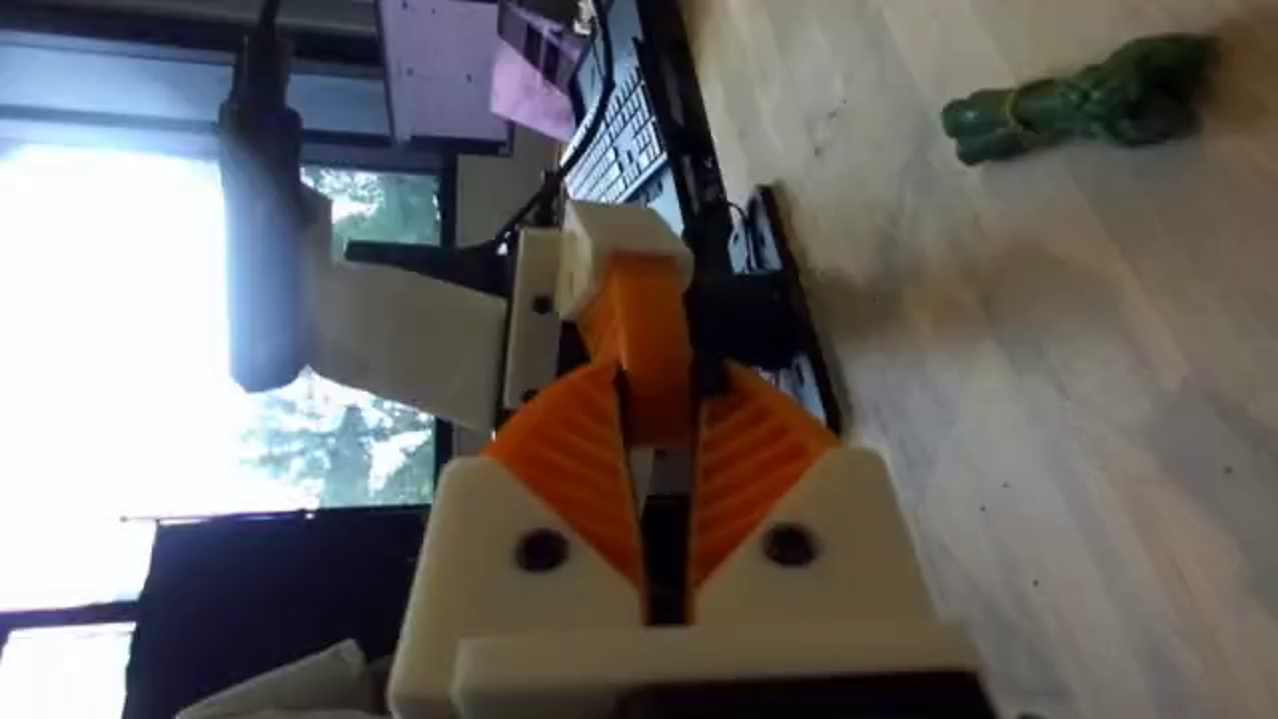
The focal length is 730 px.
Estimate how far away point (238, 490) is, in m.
2.59
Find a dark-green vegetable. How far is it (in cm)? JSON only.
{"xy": [1081, 100], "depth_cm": 23.6}
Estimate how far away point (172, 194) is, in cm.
263.3
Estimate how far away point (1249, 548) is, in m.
0.21
